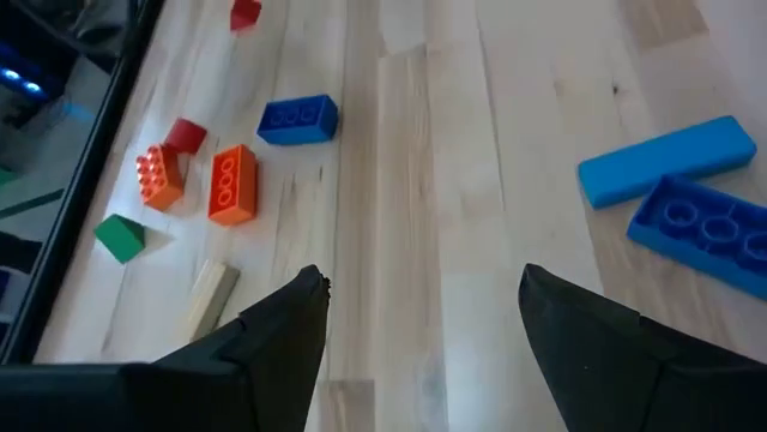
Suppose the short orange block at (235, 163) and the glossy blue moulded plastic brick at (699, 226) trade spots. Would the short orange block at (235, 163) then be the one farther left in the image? No.
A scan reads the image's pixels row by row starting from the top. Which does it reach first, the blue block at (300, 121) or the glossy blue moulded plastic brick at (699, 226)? The blue block.
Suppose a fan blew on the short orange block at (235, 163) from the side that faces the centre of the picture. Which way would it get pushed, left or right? Left.
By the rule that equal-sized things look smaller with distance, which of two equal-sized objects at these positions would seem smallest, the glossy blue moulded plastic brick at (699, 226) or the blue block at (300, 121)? The blue block.
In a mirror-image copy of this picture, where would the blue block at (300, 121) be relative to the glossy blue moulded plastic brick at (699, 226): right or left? Right.
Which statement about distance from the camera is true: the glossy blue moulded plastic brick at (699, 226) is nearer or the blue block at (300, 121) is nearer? The glossy blue moulded plastic brick is nearer.
